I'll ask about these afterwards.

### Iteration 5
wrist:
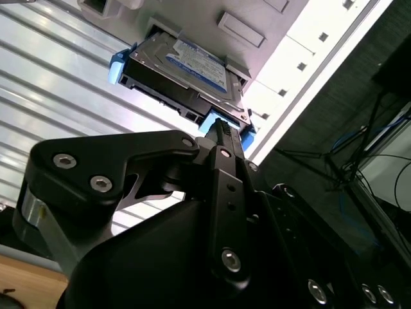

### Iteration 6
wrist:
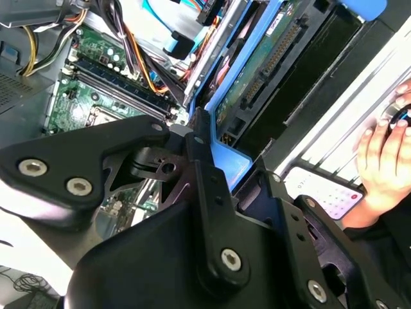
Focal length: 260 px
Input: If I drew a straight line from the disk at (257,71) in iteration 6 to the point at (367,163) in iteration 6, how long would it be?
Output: 367 millimetres
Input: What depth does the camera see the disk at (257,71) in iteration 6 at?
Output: 125 millimetres
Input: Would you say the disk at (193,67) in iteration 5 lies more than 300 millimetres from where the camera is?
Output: No
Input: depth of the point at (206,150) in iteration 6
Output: 117 millimetres
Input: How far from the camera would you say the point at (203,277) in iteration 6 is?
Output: 63 millimetres
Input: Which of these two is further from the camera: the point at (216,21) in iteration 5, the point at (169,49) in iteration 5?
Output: The point at (216,21) in iteration 5
